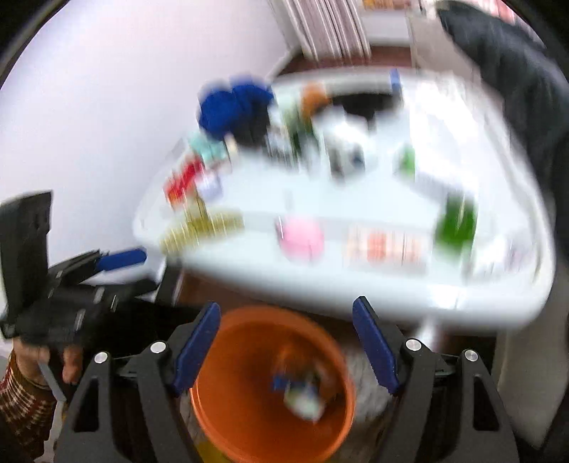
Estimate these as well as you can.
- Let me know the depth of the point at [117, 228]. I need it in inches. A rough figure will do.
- 19 in.
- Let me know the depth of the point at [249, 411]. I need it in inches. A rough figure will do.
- 13 in.
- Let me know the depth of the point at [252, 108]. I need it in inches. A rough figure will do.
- 13 in.
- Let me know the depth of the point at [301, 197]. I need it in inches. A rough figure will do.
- 10 in.
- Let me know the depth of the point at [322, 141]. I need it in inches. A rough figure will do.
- 11 in.
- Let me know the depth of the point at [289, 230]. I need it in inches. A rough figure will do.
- 9 in.
